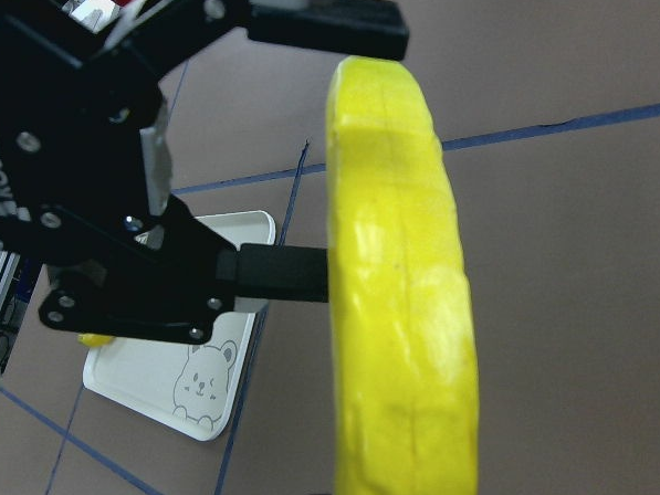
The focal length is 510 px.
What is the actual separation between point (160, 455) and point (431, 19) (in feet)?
1.895

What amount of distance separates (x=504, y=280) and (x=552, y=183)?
8.1 cm

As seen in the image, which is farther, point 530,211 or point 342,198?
point 530,211

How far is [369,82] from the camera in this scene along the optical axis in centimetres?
14.6

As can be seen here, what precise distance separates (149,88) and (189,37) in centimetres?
1.8

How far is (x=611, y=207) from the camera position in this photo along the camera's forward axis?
34.7cm

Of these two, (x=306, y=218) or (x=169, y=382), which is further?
(x=169, y=382)

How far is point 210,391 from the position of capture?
57.9 cm

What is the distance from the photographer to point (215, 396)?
57.1cm

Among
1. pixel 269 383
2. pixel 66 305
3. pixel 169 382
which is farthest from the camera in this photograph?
pixel 169 382

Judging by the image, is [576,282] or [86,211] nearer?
[86,211]

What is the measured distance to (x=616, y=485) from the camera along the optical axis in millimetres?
294

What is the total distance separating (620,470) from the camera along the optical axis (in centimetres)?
29.5

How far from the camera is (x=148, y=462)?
0.617 meters

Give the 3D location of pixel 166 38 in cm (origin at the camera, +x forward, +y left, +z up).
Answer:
(12.5, 4.0, 5.1)

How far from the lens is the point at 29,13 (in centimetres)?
12.3

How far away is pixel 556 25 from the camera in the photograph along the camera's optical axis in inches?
16.74

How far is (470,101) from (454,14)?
11.3cm

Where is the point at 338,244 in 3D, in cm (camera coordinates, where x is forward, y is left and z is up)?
(12.0, -0.2, 0.1)

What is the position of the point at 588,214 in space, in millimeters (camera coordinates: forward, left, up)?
(356, -182, 23)

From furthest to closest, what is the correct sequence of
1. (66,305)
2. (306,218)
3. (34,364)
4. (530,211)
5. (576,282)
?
(34,364) → (306,218) → (530,211) → (576,282) → (66,305)

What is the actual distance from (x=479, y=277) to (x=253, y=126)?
1.410 ft

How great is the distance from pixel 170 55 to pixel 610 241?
1.034 ft
